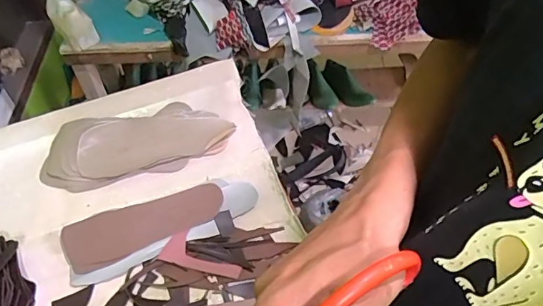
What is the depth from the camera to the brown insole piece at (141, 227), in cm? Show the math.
Edges: (64, 254), (222, 193)
True size across the line of sight ≈ 26.5 cm
Size in the image = √((222 − 64)² + (254 − 193)²) = 169 px
Focal length ≈ 470 px
Depth = focal length × true size / size in the image = 470 × 26.5 / 169 = 73.7 cm
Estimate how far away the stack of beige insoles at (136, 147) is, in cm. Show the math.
Edges: (41, 166), (235, 127)
True size across the line of sight ≈ 33.9 cm
Size in the image = √((235 − 41)² + (166 − 127)²) = 198 px
Depth = focal length × true size / size in the image = 470 × 33.9 / 198 = 80.5 cm
